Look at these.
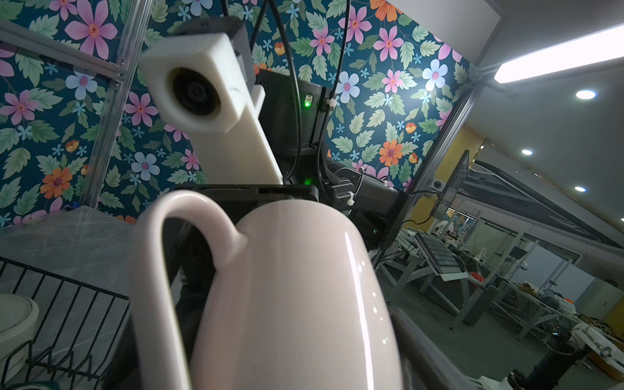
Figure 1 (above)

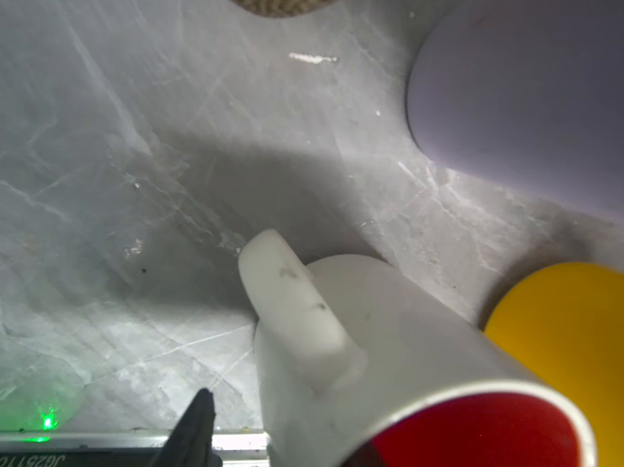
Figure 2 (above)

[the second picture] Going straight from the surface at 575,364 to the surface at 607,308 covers 0.025 m.
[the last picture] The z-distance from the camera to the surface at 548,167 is 0.085 m.
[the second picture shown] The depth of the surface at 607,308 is 0.135 m.
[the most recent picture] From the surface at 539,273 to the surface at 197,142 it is 0.173 m.
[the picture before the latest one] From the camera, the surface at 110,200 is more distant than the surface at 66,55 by 0.240 m.
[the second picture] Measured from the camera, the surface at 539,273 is 0.162 m away.
